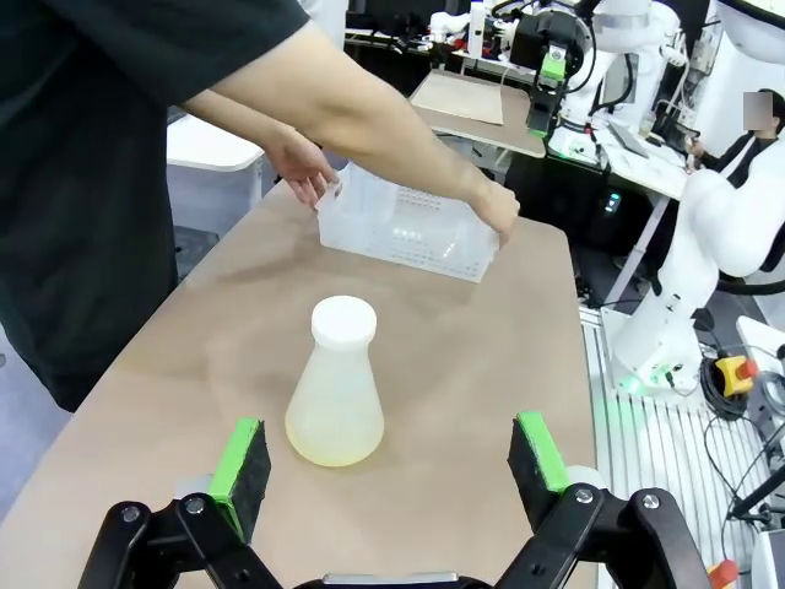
Tell me if the cap seen at 341,319 would slide into a 40 millimetres opening without touching the sides. Return a boolean. False
closest to cam between the white basket seen at 380,220 and the cap seen at 341,319? The cap
